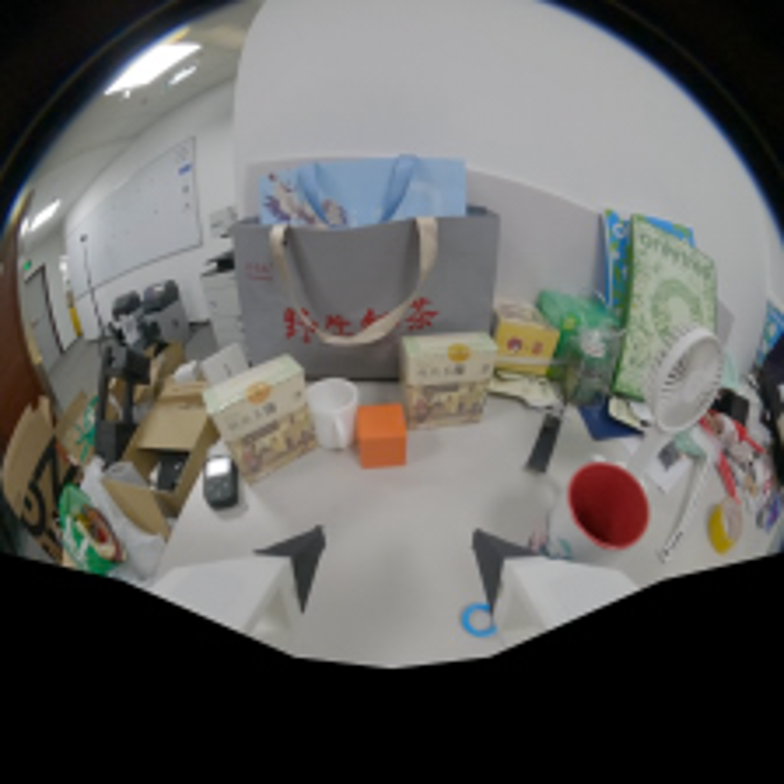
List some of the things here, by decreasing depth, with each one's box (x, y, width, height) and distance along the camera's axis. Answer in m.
cardboard box: [102, 382, 115, 157], 1.224 m
yellow box: [494, 301, 66, 73], 0.387 m
green patterned bag: [536, 290, 80, 92], 0.370 m
white mug: [308, 378, 49, 70], 0.369 m
light blue gift bag: [259, 154, 207, 74], 0.324 m
cardboard box: [399, 332, 98, 98], 0.321 m
gray shopping bag: [231, 206, 269, 176], 0.315 m
orange cube: [357, 402, 49, 67], 0.303 m
cardboard box: [203, 354, 112, 129], 0.276 m
red and white cup: [546, 458, 105, 106], 0.210 m

